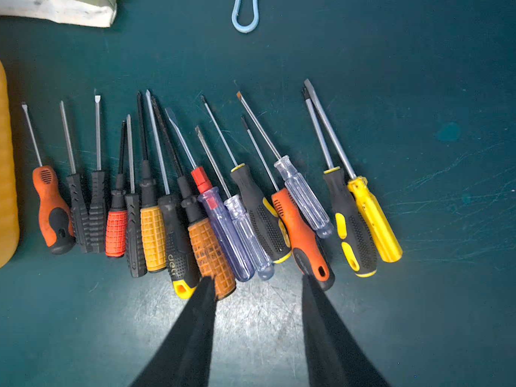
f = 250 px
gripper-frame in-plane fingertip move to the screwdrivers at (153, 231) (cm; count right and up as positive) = -9.0, -7.1
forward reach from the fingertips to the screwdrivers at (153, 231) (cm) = 11.5
